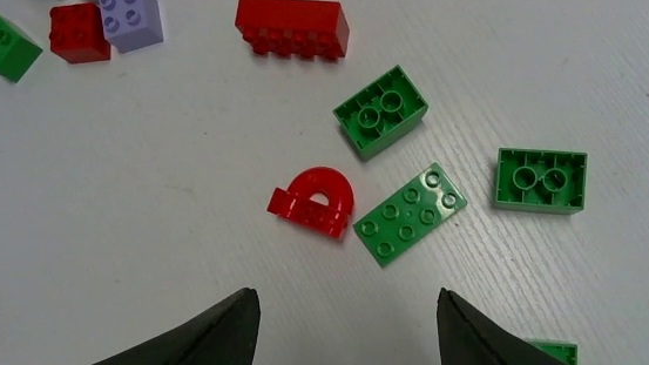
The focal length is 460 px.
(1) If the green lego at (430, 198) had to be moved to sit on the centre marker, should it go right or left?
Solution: left
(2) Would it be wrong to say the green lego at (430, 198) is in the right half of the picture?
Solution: no
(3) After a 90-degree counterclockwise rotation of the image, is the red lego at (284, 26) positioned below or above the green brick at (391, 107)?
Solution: below
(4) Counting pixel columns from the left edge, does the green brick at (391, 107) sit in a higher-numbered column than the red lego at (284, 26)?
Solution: yes
